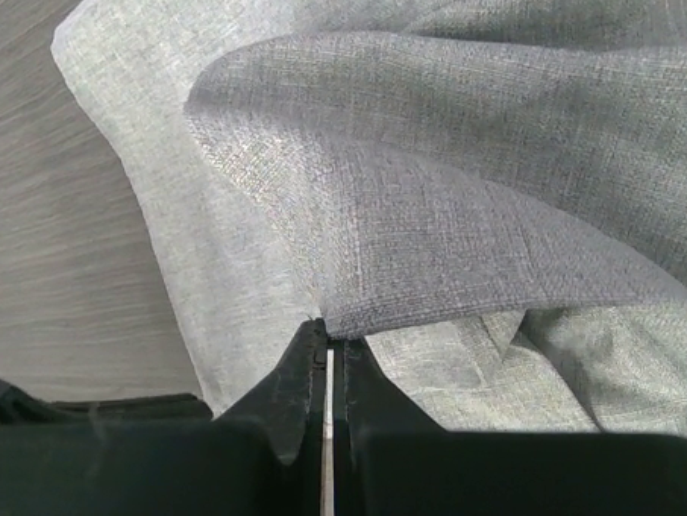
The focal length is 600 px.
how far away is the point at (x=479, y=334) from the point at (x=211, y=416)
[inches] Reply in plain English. Straight-line distance, the point at (x=211, y=416) to the point at (x=479, y=334): 6.8 in.
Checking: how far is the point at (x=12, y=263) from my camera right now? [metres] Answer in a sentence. The point at (x=12, y=263) lies at roughly 0.452 m from the camera.
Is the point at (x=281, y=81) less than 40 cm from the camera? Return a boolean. true
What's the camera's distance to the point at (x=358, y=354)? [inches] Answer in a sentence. Looking through the camera, the point at (x=358, y=354) is about 4.6 in away.
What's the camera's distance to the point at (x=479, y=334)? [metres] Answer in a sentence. The z-distance from the camera to the point at (x=479, y=334) is 0.215 m.
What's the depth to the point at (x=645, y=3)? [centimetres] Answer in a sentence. Along the camera's viewing axis, the point at (x=645, y=3) is 18.0 cm out.
